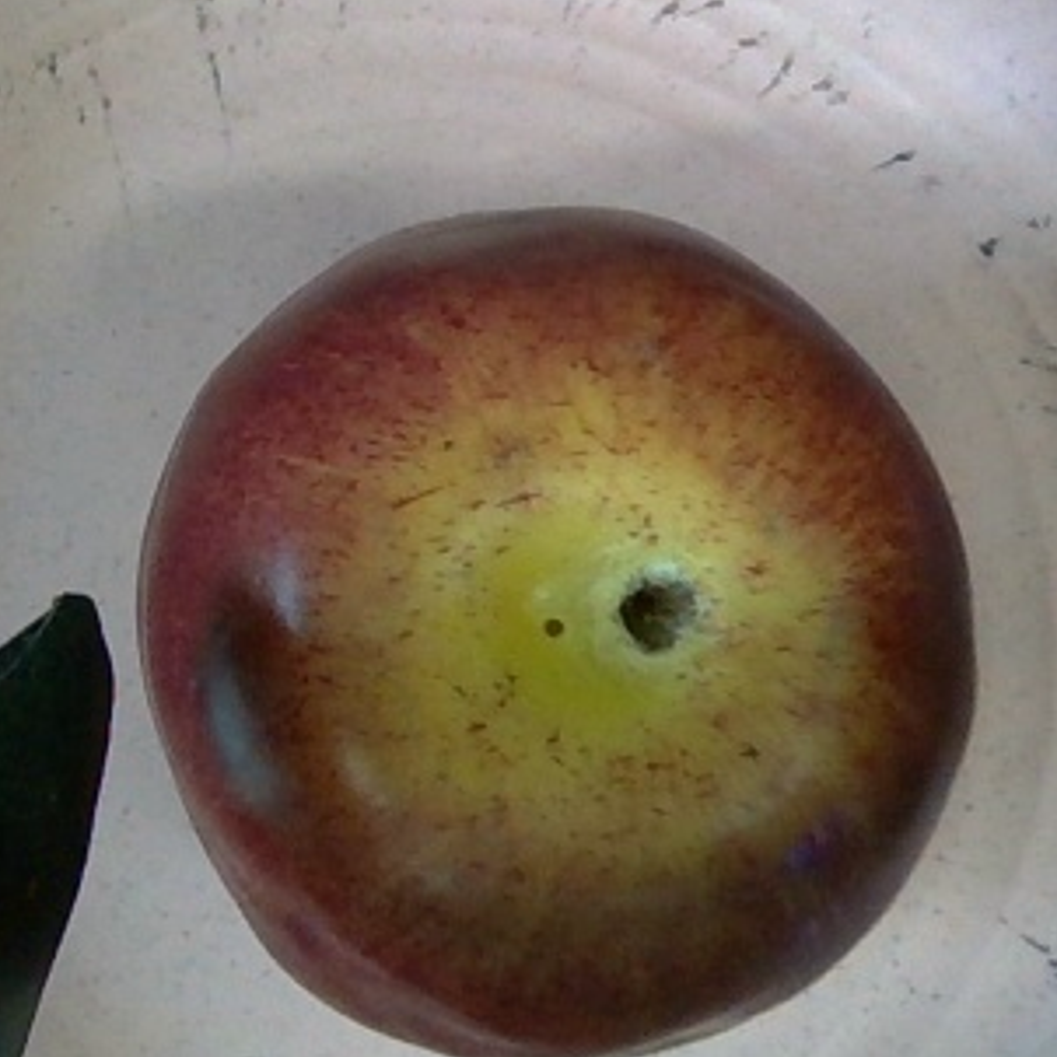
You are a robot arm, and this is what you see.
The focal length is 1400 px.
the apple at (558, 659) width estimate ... 68 mm
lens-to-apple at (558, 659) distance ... 105 mm
